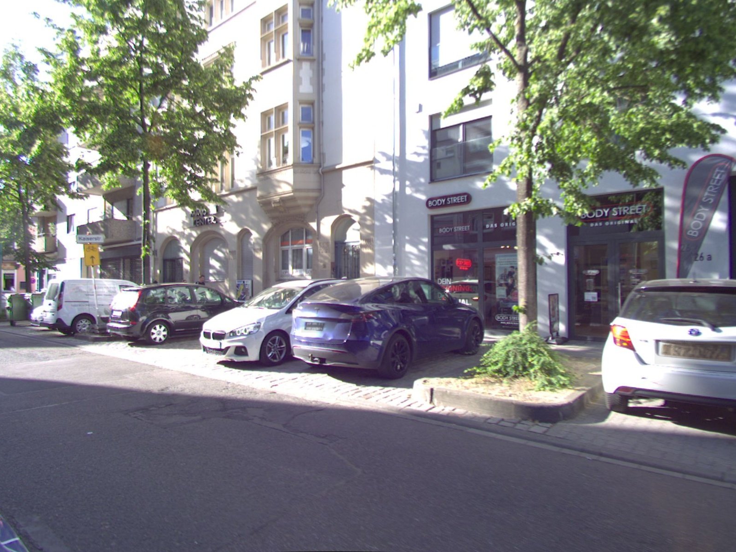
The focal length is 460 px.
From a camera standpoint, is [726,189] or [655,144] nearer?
[655,144]

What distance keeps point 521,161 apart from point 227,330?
18.5 ft

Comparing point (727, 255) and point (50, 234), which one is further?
point (50, 234)

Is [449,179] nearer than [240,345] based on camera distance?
No

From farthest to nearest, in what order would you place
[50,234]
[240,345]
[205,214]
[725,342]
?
[50,234]
[205,214]
[240,345]
[725,342]

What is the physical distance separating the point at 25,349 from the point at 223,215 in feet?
31.8

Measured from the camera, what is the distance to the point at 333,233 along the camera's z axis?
1607cm

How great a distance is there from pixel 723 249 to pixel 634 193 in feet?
6.49

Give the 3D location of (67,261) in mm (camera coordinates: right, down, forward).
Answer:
(-21345, -962, 31205)

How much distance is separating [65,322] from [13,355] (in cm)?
295

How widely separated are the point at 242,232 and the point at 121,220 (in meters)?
11.8

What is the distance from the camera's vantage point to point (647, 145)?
7.12m

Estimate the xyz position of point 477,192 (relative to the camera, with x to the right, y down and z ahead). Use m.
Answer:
(2.97, -2.21, 12.79)

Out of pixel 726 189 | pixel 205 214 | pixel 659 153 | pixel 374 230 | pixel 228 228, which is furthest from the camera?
pixel 228 228

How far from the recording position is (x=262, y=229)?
1824 centimetres

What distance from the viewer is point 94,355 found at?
10700 mm

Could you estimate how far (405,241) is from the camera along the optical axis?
14.2 meters

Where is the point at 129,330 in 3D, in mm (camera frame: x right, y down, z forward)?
(-5978, 1331, 11090)

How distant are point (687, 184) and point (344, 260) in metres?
9.59

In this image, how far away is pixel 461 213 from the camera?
13.2 meters

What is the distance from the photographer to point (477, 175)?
12.9m

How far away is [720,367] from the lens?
466 centimetres

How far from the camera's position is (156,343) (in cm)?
1151
